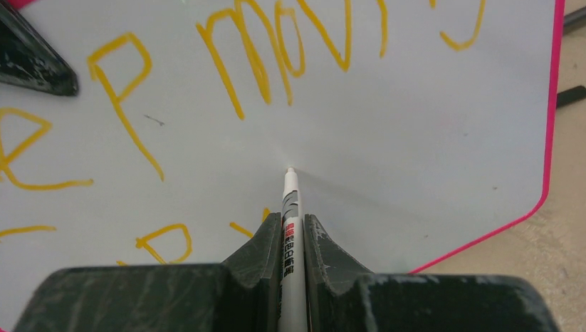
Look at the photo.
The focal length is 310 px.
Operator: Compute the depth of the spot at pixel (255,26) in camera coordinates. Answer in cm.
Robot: 15.0 cm from the camera.
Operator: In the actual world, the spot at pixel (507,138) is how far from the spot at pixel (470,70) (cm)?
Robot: Best guess: 6.9 cm.
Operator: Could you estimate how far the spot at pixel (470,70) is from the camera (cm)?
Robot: Its depth is about 18.6 cm.
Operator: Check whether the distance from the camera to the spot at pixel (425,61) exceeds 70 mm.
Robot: Yes.
